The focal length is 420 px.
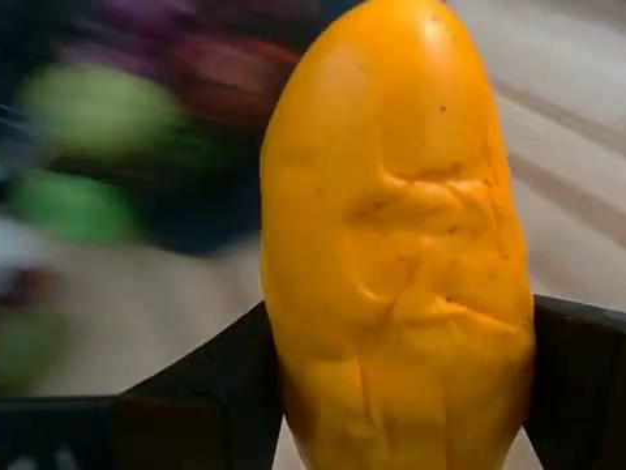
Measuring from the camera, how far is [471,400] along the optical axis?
6.9cm

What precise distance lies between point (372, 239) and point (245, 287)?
0.886ft

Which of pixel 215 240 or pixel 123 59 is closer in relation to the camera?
pixel 215 240

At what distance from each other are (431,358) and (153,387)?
42 millimetres

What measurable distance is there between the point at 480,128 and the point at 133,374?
364 mm

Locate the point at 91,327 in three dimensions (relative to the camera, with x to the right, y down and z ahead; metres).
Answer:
(-0.208, 0.087, 0.417)

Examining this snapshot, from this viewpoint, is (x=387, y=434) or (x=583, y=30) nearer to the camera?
(x=387, y=434)

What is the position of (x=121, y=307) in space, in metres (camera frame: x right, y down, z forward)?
(-0.175, 0.067, 0.404)

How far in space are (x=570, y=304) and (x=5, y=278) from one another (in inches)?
22.33

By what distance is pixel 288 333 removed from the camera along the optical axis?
0.253 feet

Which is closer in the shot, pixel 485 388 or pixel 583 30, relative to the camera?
pixel 485 388

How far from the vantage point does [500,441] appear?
75 mm

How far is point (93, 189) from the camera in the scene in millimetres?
430

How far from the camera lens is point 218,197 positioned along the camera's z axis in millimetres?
388

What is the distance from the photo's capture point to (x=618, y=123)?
22.7 cm

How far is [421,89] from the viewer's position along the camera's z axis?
0.067 meters

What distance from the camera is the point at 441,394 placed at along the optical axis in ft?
0.225

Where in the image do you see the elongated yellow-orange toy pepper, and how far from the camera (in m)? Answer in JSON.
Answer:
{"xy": [398, 248], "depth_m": 0.069}
